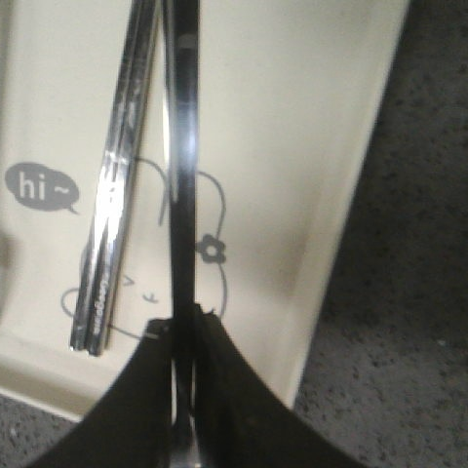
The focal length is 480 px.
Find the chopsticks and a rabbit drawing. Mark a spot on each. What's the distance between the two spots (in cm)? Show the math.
Chopsticks: at (117, 176), depth: about 18.5 cm
Rabbit drawing: at (204, 250), depth: about 18.2 cm
Gap across the image: about 4.4 cm
Depth gap = 18.5 - 18.2 = 0.3 cm
Straight-line distance = sqrt(gap across the image^2 + depth gap^2) = sqrt(4.4^2 + 0.3^2) = 4.4 cm
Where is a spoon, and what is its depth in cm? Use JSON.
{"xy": [182, 146], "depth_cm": 9.4}
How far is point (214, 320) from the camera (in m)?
0.11
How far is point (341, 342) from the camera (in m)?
0.18
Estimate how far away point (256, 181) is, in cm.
17.4
